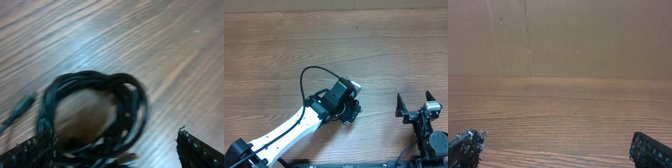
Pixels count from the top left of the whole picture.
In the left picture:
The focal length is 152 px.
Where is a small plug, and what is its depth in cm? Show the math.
Location: (26, 100)
Edges: (5, 123), (35, 93)
Size in pixels = sqrt((35 - 5)^2 + (123 - 93)^2) = 42 px
Real size: about 4.4 cm
Distance = focal length * real size / size in pixels = 152 * 4.4 / 42 = 15.9 cm
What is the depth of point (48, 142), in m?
0.087
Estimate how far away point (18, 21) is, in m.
0.169
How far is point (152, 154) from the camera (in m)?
0.192
